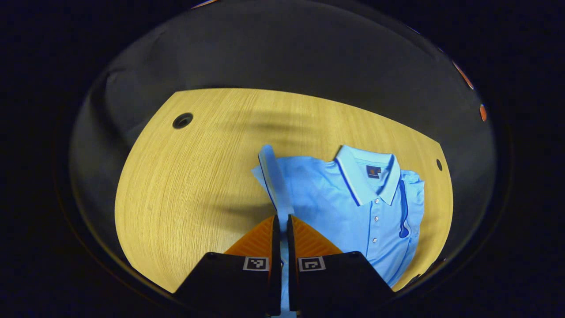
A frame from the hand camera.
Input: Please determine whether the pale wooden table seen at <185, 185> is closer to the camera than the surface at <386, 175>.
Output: Yes.
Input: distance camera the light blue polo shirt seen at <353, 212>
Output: 20.0 centimetres.
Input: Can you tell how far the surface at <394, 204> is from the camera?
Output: 21.0 centimetres.
